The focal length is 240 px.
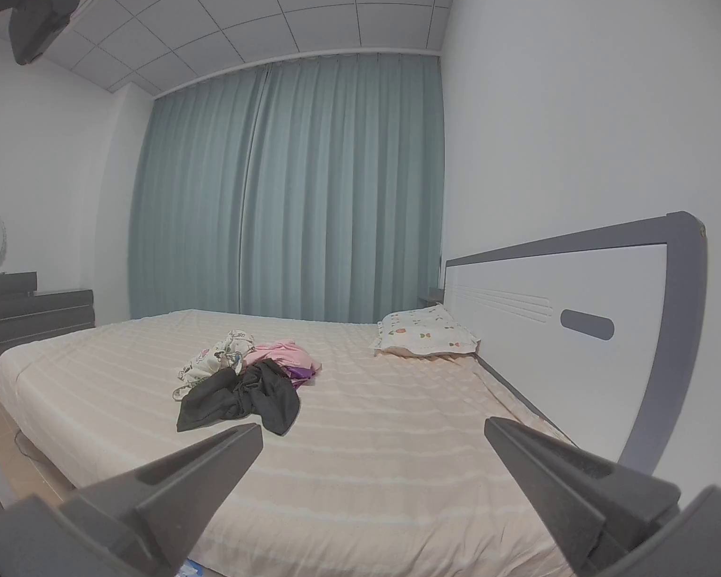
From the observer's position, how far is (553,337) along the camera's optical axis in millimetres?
469

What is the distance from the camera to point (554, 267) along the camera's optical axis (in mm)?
489

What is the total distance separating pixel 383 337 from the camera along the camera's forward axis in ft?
3.490

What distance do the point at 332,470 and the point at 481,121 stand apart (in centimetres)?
149.2

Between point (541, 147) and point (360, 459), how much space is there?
913 millimetres

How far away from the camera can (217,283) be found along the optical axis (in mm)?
2101

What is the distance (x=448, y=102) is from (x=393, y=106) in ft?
1.581

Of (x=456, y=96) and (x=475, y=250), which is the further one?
(x=456, y=96)

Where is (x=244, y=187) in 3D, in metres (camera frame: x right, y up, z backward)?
(-1.046, 0.917, -2.011)

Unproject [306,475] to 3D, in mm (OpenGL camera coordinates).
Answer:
(-92, -310, -337)

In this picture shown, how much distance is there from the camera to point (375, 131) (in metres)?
1.891

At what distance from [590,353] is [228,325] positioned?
1.595 metres

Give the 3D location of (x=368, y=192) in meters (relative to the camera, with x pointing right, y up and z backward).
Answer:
(0.059, 0.781, -1.930)

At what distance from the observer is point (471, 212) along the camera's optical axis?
4.014ft

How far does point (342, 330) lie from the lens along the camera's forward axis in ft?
4.734

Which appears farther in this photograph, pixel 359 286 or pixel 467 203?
pixel 359 286

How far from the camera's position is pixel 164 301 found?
2.192 meters

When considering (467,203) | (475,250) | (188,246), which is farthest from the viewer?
(188,246)

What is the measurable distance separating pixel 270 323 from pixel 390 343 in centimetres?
87.7

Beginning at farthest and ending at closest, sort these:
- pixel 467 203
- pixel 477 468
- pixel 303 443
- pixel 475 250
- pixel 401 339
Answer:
pixel 467 203
pixel 475 250
pixel 401 339
pixel 303 443
pixel 477 468

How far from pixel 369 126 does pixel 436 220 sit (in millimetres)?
1001

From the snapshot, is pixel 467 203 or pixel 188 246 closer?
pixel 467 203

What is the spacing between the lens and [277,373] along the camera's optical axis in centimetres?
66.5
